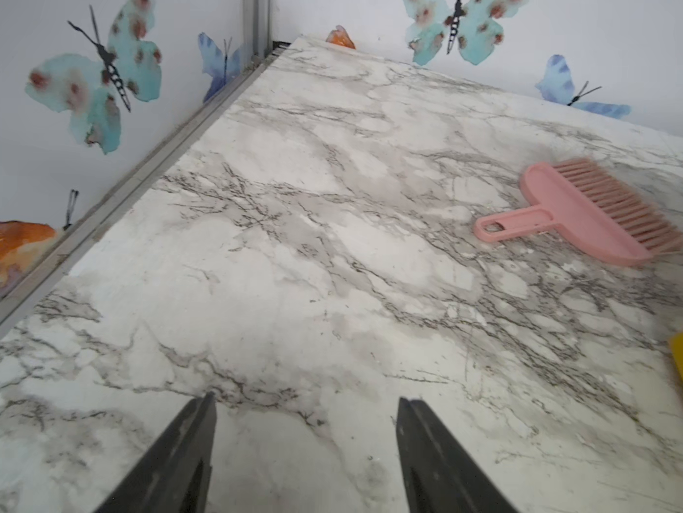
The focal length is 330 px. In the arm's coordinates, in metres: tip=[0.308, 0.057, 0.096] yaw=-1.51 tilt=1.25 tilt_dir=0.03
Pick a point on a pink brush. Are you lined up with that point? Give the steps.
Pink brush: pixel (581, 203)
Where the gripper would land if lowered vertically: (284, 474)
Offset right in the picture: about 0.258 m
Offset up in the picture: about 0.190 m
Picture right, in the arm's axes = (cos(yaw), sin(yaw)) = (cos(-1.51), sin(-1.51)) = (0.061, -0.998)
Picture up, in the arm's axes = (-sin(yaw), cos(yaw)) = (0.998, 0.061)
Move = offset right * picture right + offset up * picture up = 0.258 * (0.061, -0.998) + 0.190 * (0.998, 0.061) = (0.205, -0.246) m
Goal = tip + move = (0.308, 0.057) + (0.205, -0.246) = (0.513, -0.189) m
Length of the move = sqrt(0.205^2 + (-0.246)^2) = 0.320 m
Lined up (within 0.02 m)? 0.320 >= 0.02, so no
